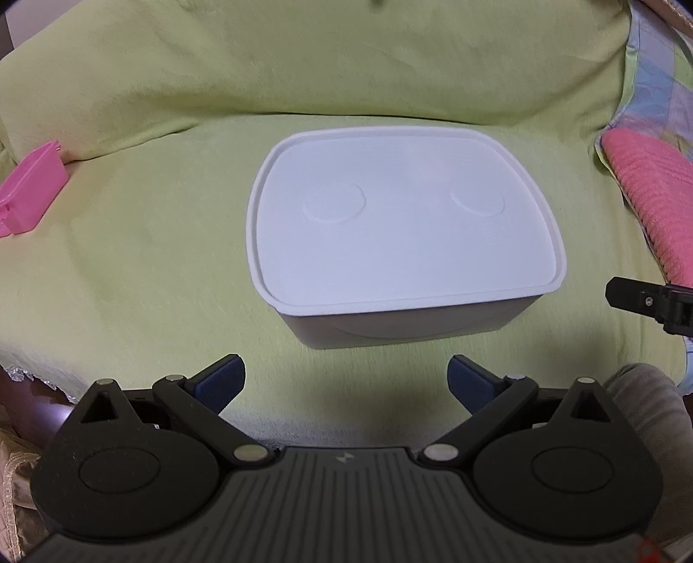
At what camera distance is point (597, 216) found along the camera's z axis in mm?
455

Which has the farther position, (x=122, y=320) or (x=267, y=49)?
(x=267, y=49)

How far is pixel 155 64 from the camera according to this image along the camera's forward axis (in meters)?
0.498

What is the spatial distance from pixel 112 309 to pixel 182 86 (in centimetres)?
50.2

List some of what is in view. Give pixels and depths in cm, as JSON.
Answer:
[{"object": "lidded white storage box", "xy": [403, 234], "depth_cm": 26.9}, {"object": "green-covered sofa", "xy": [130, 260], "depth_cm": 42.5}]

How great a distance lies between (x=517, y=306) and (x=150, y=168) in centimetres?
70.3

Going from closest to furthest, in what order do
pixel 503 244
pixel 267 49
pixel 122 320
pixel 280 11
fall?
1. pixel 503 244
2. pixel 122 320
3. pixel 280 11
4. pixel 267 49

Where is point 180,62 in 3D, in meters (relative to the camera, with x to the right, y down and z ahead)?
(-0.359, -0.469, 0.506)

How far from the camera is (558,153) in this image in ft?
1.853

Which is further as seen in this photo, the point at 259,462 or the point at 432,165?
the point at 432,165

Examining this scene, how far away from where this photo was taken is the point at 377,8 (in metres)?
0.422

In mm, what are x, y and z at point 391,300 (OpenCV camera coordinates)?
(31, 13, 230)

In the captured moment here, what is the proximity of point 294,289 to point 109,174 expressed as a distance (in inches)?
26.25

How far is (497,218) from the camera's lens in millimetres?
278

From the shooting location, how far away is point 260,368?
1.086ft

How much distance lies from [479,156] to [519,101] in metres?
0.387

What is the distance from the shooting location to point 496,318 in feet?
0.954

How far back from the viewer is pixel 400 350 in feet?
1.100
